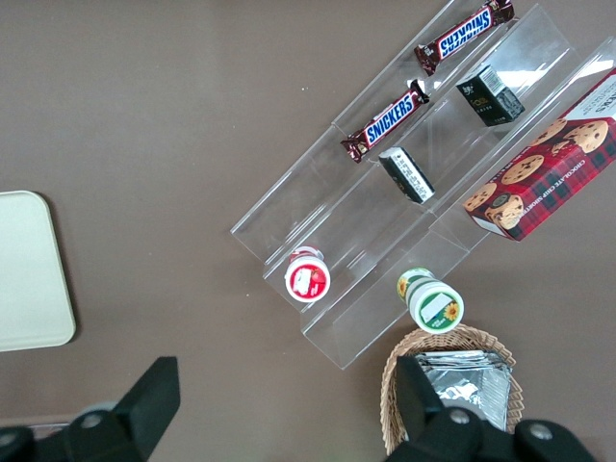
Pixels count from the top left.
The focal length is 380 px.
### Checking: how far is point (400, 351) from point (302, 401), in meters? Digits only.
0.194

### Is it point (302, 401) or point (385, 13) that's closer to the camera?
point (385, 13)

### Let me know the depth of point (429, 134). Measure in meters. Digits only.
0.587

### I want to know how far point (235, 251) is from the camera. Measure in meters. Digits only.
0.614

### Measure the straight-line distance from point (429, 134) to point (392, 295). Measure in meters. Digits only.
0.252

### Please estimate how far point (385, 13) lies from point (235, 251). Measure in meters. Digits only.
0.424

### What distance is point (359, 183) from the camera at, in meters? Digits only.
0.566

### Depth to point (392, 295), please. Measure in meters. Digits only.
0.556

